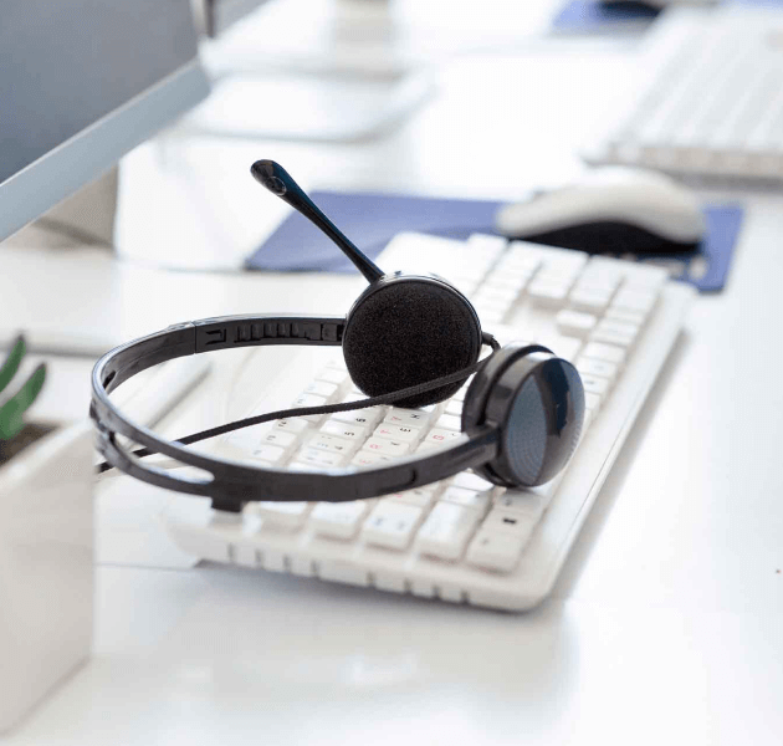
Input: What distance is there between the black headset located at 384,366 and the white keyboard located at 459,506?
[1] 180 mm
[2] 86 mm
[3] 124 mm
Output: [2] 86 mm
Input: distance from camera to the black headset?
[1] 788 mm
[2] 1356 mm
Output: [1] 788 mm
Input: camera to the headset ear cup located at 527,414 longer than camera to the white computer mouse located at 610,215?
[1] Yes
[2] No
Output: [2] No
